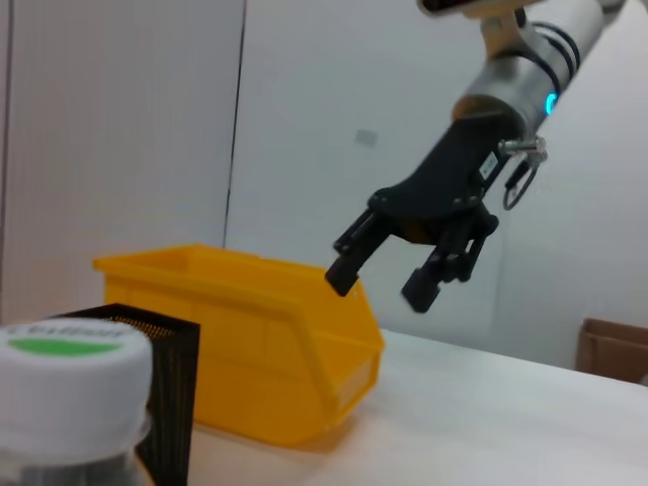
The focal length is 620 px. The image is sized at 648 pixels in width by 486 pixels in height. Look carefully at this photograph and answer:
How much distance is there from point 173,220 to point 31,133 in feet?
0.822

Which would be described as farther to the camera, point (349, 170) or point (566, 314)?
point (566, 314)

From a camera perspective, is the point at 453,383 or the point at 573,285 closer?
the point at 453,383

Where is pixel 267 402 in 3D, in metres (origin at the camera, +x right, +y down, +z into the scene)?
(-0.037, 0.119, 0.469)

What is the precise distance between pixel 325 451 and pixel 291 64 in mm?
574

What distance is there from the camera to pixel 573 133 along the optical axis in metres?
2.402

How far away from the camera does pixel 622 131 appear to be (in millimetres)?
2352

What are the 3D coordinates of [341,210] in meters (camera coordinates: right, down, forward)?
(0.035, -0.052, 0.879)

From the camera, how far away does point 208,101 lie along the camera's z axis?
823 millimetres

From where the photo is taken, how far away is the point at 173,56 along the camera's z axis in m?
0.740

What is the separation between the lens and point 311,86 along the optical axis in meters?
0.869

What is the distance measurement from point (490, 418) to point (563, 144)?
207.7 cm

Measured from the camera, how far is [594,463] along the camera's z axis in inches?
20.27

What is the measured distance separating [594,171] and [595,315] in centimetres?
57.0

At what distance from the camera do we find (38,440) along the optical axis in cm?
11.1

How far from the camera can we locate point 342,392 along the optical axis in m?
0.465

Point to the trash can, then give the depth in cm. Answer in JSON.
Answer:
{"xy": [253, 335], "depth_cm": 46.2}

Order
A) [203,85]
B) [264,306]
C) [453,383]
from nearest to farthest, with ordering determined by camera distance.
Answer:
1. [264,306]
2. [453,383]
3. [203,85]
